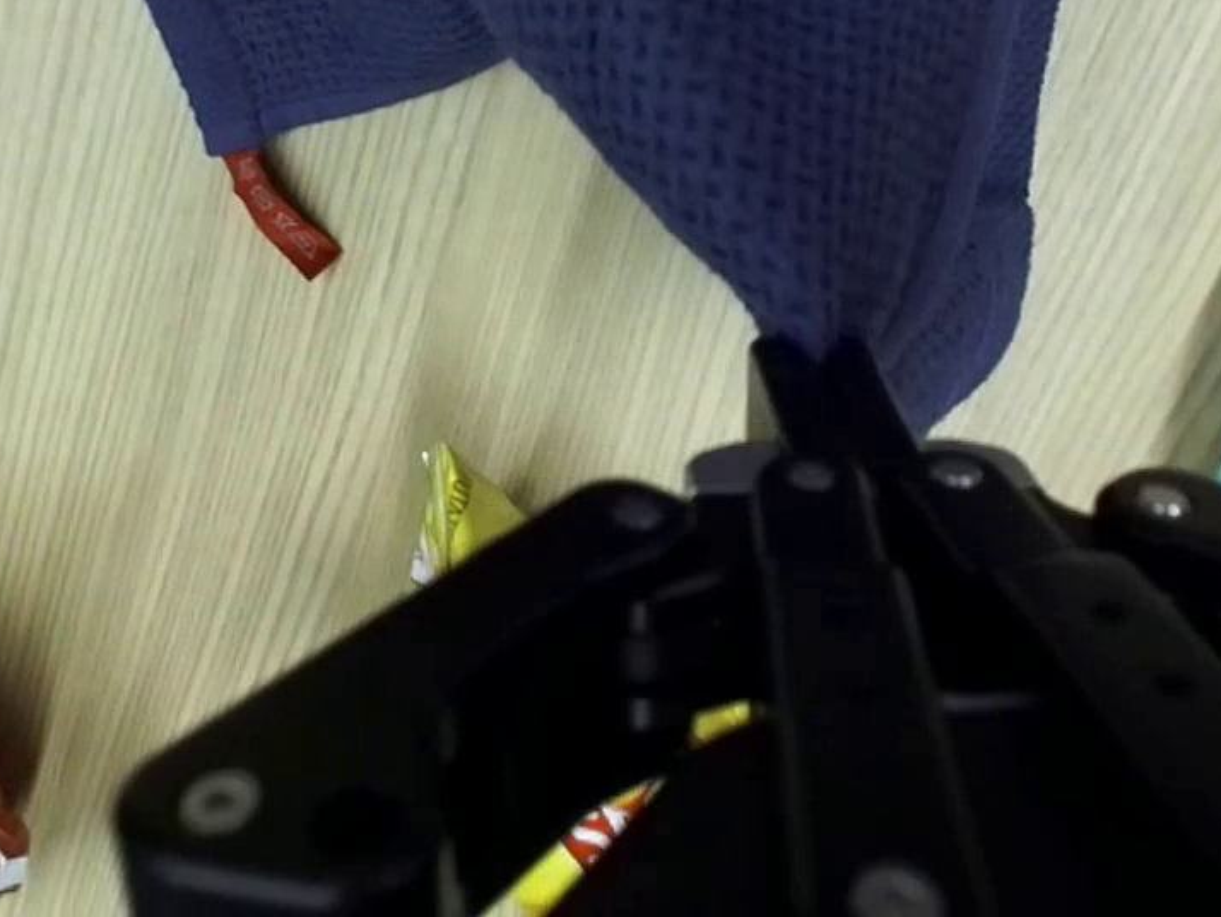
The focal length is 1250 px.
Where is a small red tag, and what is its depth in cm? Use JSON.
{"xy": [281, 216], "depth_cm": 34.4}
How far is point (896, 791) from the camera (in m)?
0.077
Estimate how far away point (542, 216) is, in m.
0.347
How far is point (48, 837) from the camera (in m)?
0.431
